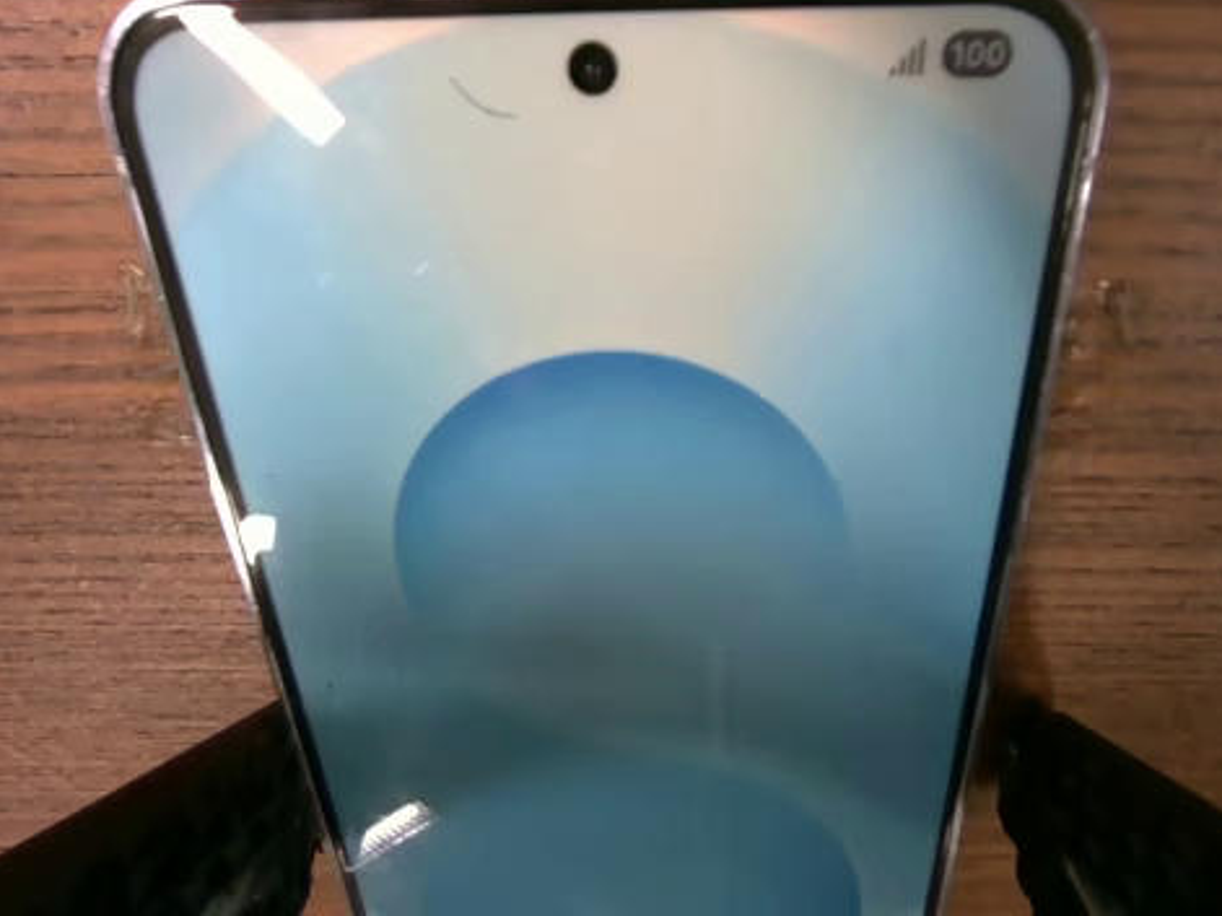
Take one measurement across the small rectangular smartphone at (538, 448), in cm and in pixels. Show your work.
True size ~ 7.0 cm
Edge pixels: (208, 448), (1031, 448)
Size in pixels = 1031 - 208 = 823 px
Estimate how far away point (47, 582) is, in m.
0.087
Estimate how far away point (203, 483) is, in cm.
8.2
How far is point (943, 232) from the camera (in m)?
0.063
